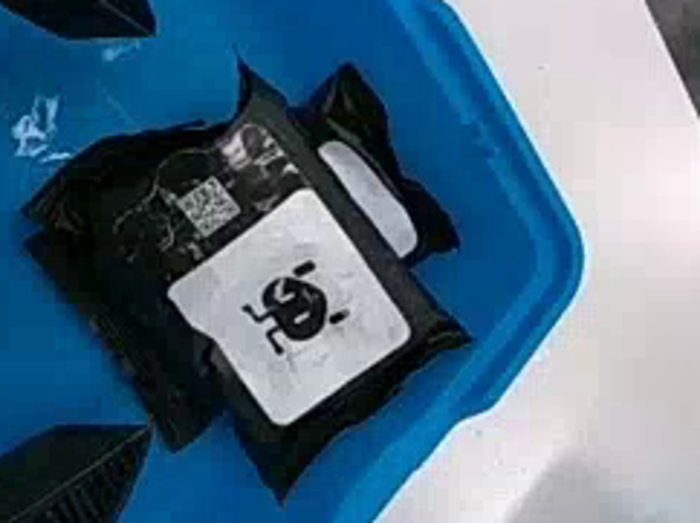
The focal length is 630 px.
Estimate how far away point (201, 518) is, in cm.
23.6
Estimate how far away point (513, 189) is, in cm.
23.3
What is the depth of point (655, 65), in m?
0.382
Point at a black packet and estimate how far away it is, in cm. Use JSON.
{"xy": [137, 229], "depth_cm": 19.1}
